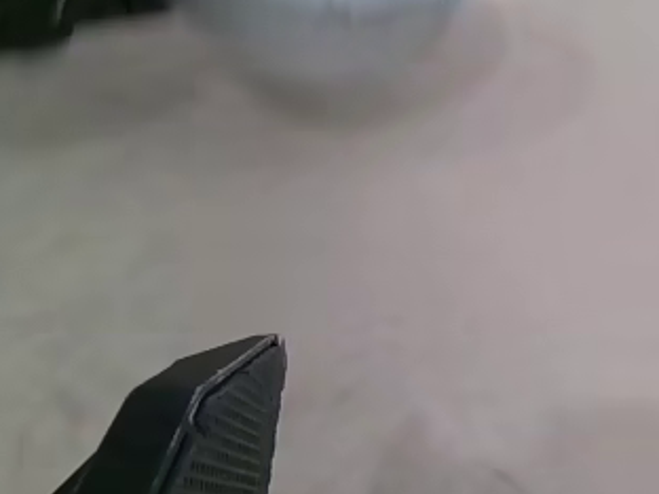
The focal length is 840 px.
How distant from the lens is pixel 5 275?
210 millimetres

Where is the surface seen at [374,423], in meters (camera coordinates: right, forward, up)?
(0.010, 0.183, -0.039)

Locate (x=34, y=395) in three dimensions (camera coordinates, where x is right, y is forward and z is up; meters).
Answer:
(-0.063, 0.190, -0.033)

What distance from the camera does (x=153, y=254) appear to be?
21.2cm

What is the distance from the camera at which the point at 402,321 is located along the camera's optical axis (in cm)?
20.1

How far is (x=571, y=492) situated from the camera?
0.166 metres

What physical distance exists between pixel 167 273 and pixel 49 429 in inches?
1.78

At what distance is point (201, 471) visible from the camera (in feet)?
0.245

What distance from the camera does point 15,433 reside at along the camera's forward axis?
184mm

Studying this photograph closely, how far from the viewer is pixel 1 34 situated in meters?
0.203

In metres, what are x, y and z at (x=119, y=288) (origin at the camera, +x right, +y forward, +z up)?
(-0.049, 0.206, -0.010)

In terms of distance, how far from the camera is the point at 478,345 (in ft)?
0.639

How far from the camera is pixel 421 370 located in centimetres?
19.1
